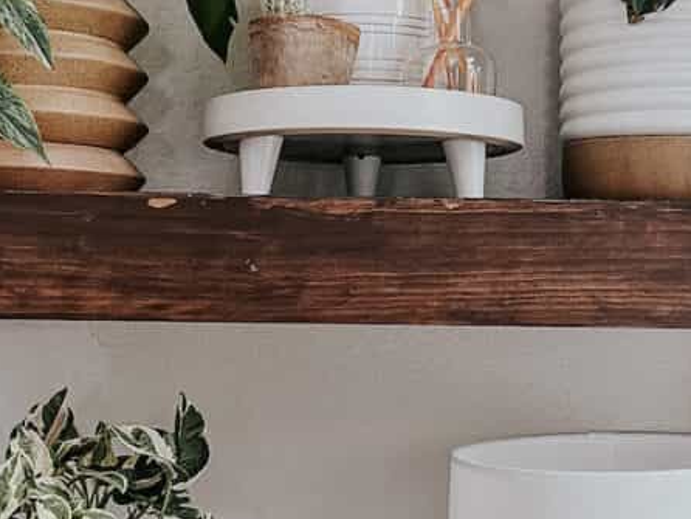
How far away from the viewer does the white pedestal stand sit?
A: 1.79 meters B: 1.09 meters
A
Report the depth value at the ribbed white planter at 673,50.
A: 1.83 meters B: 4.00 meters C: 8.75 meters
A
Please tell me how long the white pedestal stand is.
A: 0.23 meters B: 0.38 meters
A
